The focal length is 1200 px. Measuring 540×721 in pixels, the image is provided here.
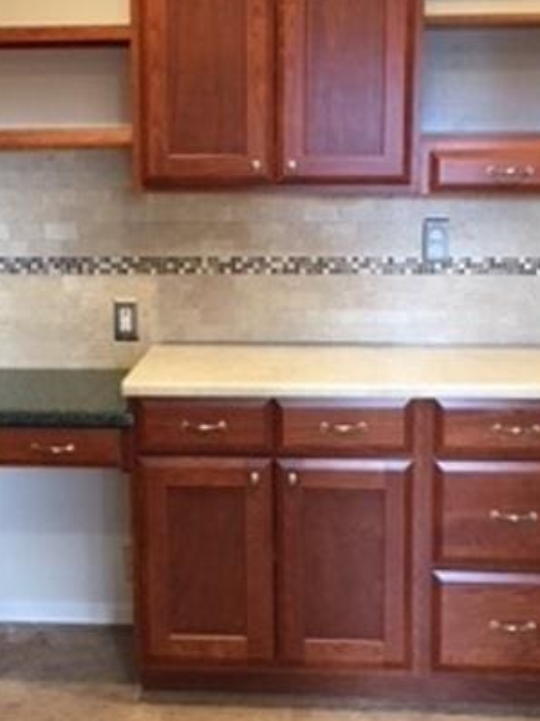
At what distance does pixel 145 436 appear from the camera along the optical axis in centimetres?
319

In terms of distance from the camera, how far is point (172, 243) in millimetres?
3634

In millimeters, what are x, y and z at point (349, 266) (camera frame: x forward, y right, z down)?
(3607, 238, -282)

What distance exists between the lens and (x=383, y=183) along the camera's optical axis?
327 centimetres

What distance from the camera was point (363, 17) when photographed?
10.5 ft

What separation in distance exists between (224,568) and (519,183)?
1.31 m

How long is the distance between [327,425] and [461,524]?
17.7 inches

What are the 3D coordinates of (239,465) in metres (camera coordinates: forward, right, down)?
(3.19, -0.08, 0.28)

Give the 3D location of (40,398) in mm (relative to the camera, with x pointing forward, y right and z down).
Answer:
(3335, -641, 106)

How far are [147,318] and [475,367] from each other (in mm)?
1023

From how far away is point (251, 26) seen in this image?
126 inches

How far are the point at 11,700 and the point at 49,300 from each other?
1.18m

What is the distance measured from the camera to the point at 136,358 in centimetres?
369

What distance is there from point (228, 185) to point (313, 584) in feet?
3.67

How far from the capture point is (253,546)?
324cm

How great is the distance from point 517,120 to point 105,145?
1.20 meters

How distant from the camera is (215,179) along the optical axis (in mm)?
3294

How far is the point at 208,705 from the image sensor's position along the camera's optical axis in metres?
3.35
